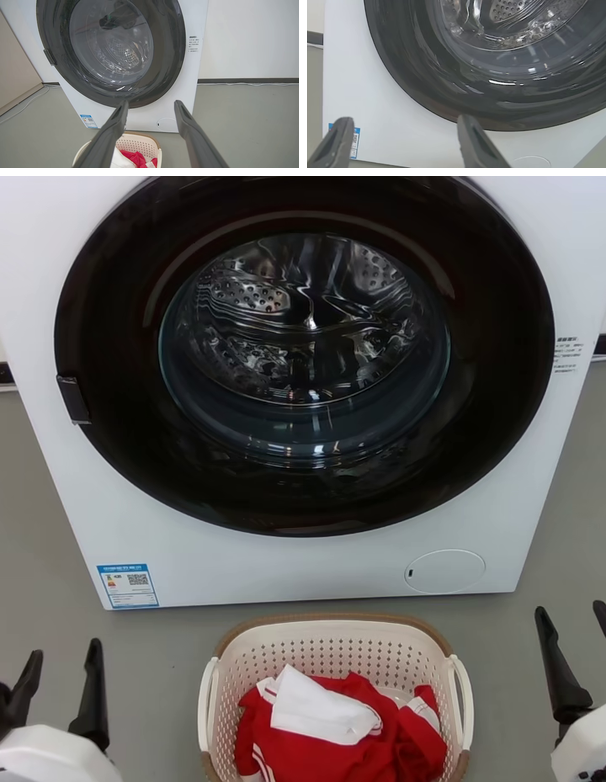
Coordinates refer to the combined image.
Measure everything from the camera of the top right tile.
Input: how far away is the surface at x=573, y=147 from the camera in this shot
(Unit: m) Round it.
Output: approx. 0.65m
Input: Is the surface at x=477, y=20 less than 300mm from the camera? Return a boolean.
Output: false
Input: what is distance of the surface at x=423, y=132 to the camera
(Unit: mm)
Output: approx. 576mm
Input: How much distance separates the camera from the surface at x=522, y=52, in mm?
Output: approx. 505mm
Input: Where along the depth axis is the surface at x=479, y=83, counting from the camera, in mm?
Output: approx. 493mm
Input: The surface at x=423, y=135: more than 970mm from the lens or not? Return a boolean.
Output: false
